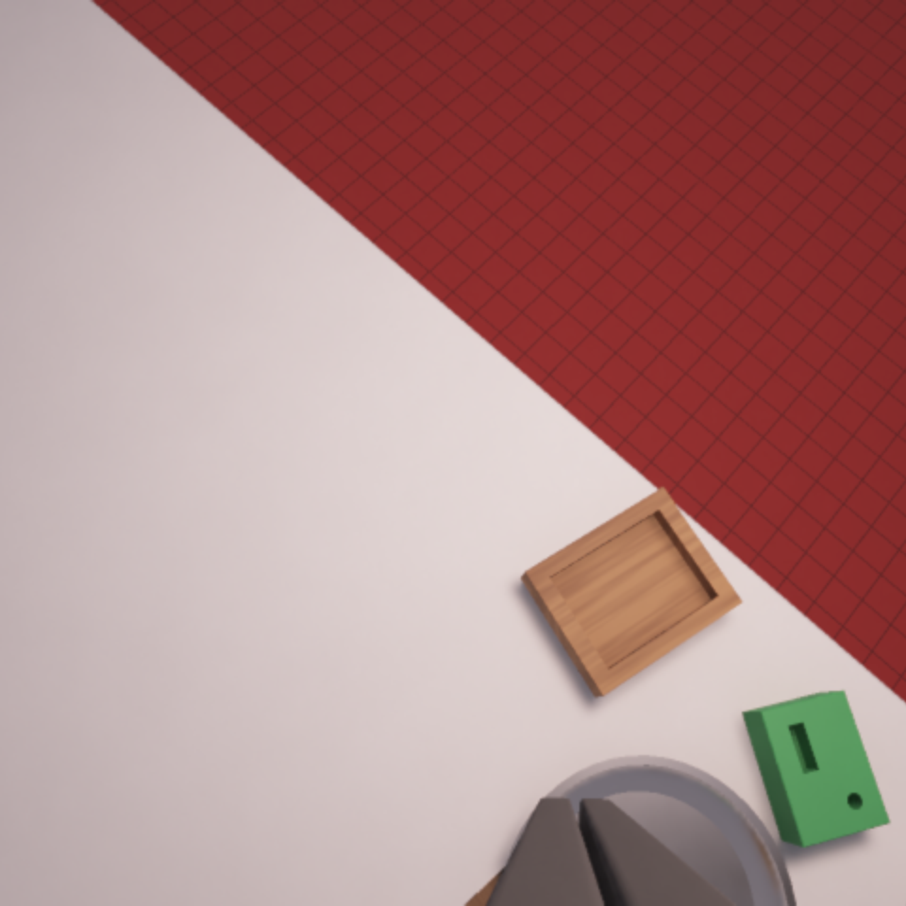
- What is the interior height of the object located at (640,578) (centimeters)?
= 1
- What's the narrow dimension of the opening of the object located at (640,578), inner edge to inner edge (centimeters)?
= 5
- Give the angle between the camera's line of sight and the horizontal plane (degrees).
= 71
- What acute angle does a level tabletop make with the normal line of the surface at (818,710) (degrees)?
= 89
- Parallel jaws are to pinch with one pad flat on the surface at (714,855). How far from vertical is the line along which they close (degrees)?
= 0
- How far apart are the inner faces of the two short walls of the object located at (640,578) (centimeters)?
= 7
